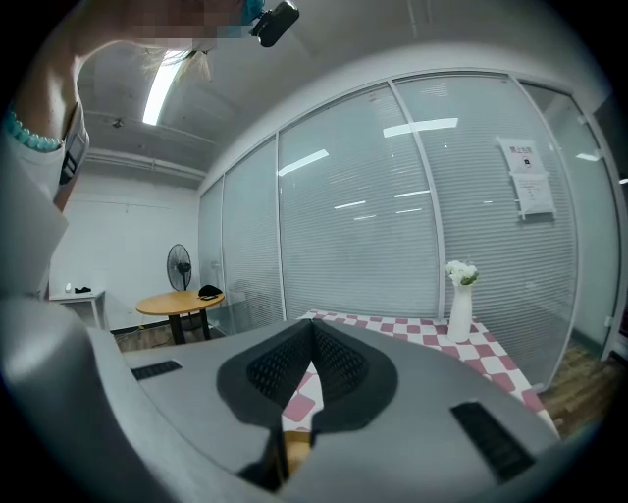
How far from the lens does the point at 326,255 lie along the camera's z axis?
0.977 meters

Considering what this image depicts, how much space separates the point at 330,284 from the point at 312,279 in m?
0.139

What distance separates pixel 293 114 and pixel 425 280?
1720mm

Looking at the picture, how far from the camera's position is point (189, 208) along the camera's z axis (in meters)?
2.292

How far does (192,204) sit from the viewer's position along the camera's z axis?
2.337m

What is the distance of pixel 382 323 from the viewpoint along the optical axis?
2.263ft

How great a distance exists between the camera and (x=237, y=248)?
5.020 feet

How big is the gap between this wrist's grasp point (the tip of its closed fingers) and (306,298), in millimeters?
1005

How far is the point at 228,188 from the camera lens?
5.585ft

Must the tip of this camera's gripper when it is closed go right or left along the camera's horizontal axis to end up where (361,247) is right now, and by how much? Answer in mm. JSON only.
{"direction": "right", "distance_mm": 277}

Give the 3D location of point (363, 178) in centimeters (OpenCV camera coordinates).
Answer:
(29.3, -43.6, 83.9)

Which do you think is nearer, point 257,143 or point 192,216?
point 257,143

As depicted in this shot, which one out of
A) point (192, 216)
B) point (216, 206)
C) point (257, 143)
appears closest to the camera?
point (257, 143)

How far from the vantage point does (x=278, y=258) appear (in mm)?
1201

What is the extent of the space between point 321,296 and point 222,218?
1656mm

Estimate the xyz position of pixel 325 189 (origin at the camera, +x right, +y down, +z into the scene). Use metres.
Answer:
(0.064, -0.413, 0.977)

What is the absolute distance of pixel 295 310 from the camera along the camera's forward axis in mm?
1114

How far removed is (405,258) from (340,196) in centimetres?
54.6

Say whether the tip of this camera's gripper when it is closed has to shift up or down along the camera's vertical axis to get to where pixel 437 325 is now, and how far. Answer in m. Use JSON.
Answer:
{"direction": "down", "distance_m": 0.312}

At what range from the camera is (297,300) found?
1102 mm

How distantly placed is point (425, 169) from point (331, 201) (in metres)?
0.598

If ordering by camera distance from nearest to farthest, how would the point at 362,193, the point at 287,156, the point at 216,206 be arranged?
1. the point at 362,193
2. the point at 287,156
3. the point at 216,206

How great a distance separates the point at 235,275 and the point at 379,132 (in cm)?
187.5

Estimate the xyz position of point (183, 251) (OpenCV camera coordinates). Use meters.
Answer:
(-2.209, 0.031, 1.975)

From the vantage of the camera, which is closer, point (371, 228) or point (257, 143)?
point (371, 228)

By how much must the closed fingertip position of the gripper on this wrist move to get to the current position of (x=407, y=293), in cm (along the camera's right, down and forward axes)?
(50.6, 18.7, 60.8)

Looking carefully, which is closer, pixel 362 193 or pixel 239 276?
pixel 362 193
